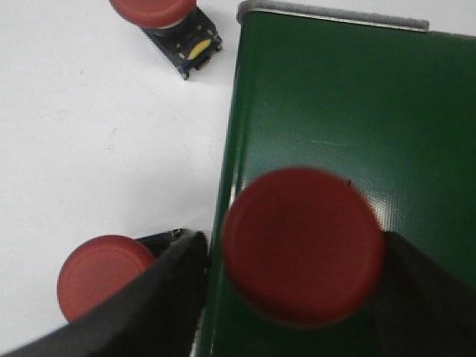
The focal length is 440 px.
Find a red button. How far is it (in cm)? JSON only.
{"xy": [304, 244], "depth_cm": 11.0}
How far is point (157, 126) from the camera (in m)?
0.250
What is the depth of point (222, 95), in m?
0.254
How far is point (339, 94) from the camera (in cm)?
18.5
